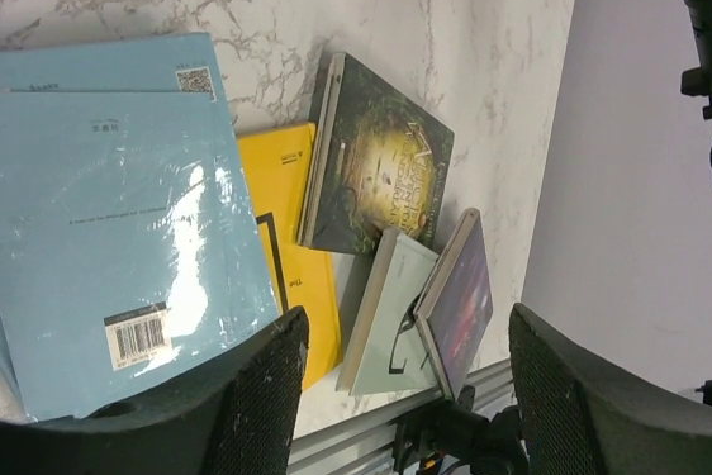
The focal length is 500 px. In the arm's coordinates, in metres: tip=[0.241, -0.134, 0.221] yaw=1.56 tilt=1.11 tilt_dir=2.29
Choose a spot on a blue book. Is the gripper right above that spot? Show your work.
Blue book: at (118, 232)
Going straight down, the gripper lands at: (98, 237)
Error right in the image ~ 0.009 m
Error up in the image ~ 0.001 m
Image right, in the arm's axes = (cos(yaw), sin(yaw)) = (cos(1.56), sin(1.56)) = (0.011, 1.000)
Image up, in the arm's axes = (-sin(yaw), cos(yaw)) = (-1.000, 0.011)
Move = error right * image right + error up * image up = 0.009 * (0.011, 1.000) + 0.001 * (-1.000, 0.011) = (-0.001, 0.009) m
Target = tip + move = (0.241, -0.134) + (-0.001, 0.009) = (0.240, -0.125) m
Length of the move = sqrt((-0.001)**2 + 0.009**2) = 0.009 m
Lined up (within 0.02 m)? 0.009 < 0.02, so yes
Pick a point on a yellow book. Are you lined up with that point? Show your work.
Yellow book: at (275, 157)
Going straight down, the gripper lands at: (98, 237)
Error right in the image ~ 0.127 m
Error up in the image ~ 0.033 m
Image right, in the arm's axes = (cos(yaw), sin(yaw)) = (cos(1.56), sin(1.56)) = (0.011, 1.000)
Image up, in the arm's axes = (-sin(yaw), cos(yaw)) = (-1.000, 0.011)
Move = error right * image right + error up * image up = 0.127 * (0.011, 1.000) + 0.033 * (-1.000, 0.011) = (-0.032, 0.127) m
Target = tip + move = (0.241, -0.134) + (-0.032, 0.127) = (0.209, -0.007) m
Length of the move = sqrt((-0.032)**2 + 0.127**2) = 0.131 m
Lined up (within 0.02 m)? 0.131 >= 0.02, so no
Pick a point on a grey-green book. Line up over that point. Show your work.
Grey-green book: at (385, 354)
Going straight down, the gripper lands at: (98, 237)
Error right in the image ~ 0.232 m
Error up in the image ~ -0.156 m
Image right, in the arm's axes = (cos(yaw), sin(yaw)) = (cos(1.56), sin(1.56)) = (0.011, 1.000)
Image up, in the arm's axes = (-sin(yaw), cos(yaw)) = (-1.000, 0.011)
Move = error right * image right + error up * image up = 0.232 * (0.011, 1.000) + (-0.156) * (-1.000, 0.011) = (0.159, 0.230) m
Target = tip + move = (0.241, -0.134) + (0.159, 0.230) = (0.400, 0.096) m
Length of the move = sqrt(0.159**2 + 0.230**2) = 0.280 m
Lined up to begin with (within 0.02 m)? 0.280 >= 0.02, so no
